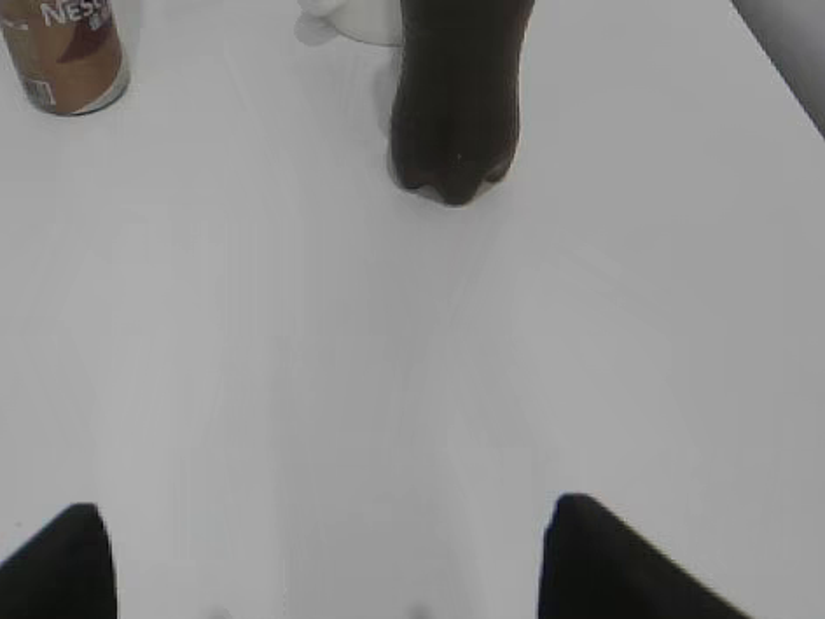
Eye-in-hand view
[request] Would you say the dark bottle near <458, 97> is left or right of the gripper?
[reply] right
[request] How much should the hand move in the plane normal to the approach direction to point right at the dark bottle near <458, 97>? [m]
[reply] 0.058 to the right; 0.036 up
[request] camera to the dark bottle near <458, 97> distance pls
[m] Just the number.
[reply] 0.352
